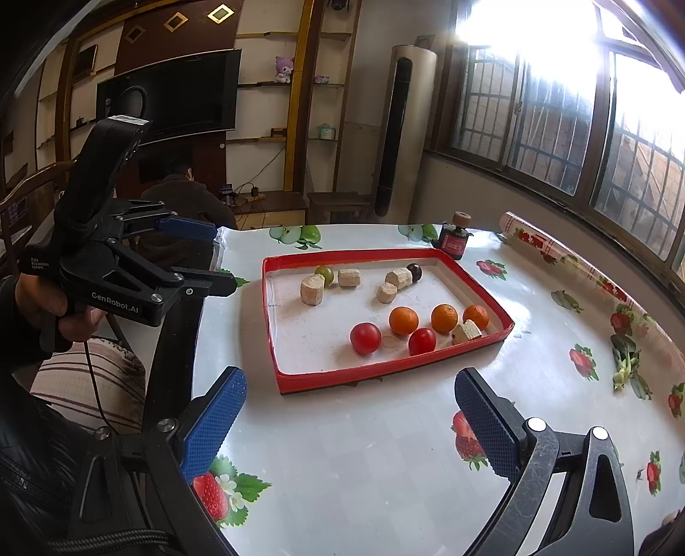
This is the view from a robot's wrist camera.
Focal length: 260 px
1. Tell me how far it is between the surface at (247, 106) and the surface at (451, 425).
around 225.5 cm
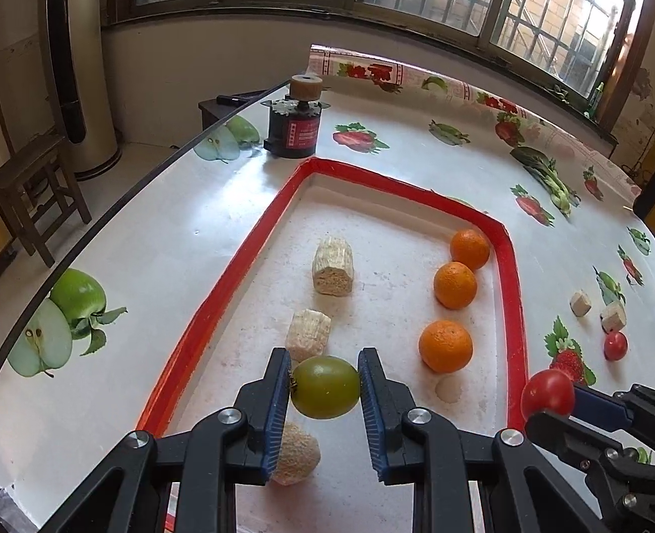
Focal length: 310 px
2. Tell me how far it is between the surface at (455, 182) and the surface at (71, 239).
around 158.3 cm
